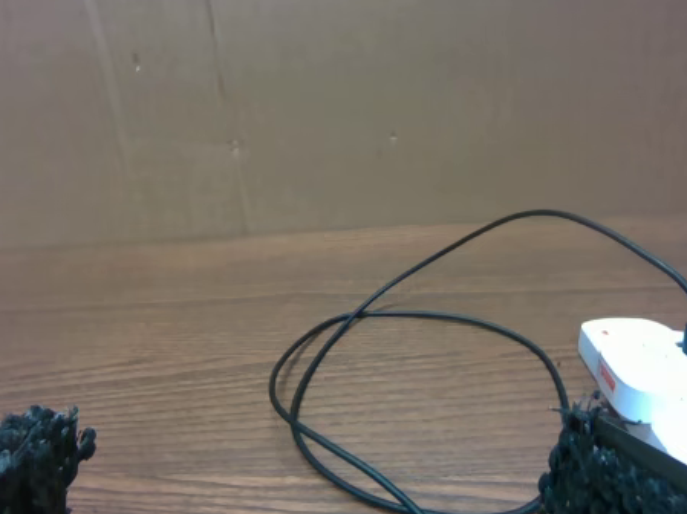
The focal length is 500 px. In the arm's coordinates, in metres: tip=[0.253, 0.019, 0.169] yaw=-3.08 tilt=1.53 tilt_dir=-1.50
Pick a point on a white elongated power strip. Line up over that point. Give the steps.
White elongated power strip: at (669, 381)
Where the gripper would land: below the picture
Error right in the picture ≈ 0.178 m
Error up in the picture ≈ 0.142 m
Picture right, in the arm's axes = (cos(yaw), sin(yaw)) = (cos(-3.08), sin(-3.08)) = (-0.998, -0.062)
Picture up, in the arm's axes = (-sin(yaw), cos(yaw)) = (0.062, -0.998)
Move = error right · picture right + error up · picture up = 0.178 · (-0.998, -0.062) + 0.142 · (0.062, -0.998) = (-0.169, -0.153) m
New position = tip + move = (0.253, 0.019) + (-0.169, -0.153) = (0.084, -0.134) m
Length of the move = √((-0.169)² + (-0.153)²) = 0.228 m
Already lined up (within 0.02 m)? 0.228 ≥ 0.02, so no
